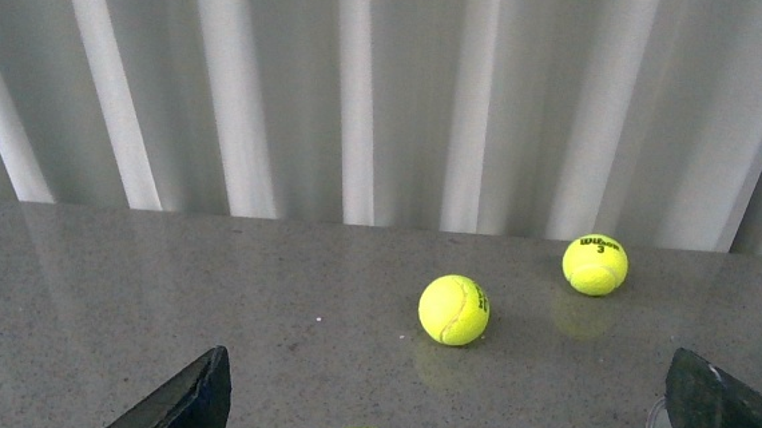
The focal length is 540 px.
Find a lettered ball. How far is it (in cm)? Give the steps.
Location: (596, 257)
Edges: (563, 264), (627, 264)
Size in the image = 627 − 563 = 64 px
Real size ≈ 6.7 cm
Distance from the camera = focal length × real size / size in the image = 540 × 6.7 / 64 = 56.5 cm
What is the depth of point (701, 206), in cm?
67.7
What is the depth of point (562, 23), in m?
0.578
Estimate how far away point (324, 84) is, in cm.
63.5
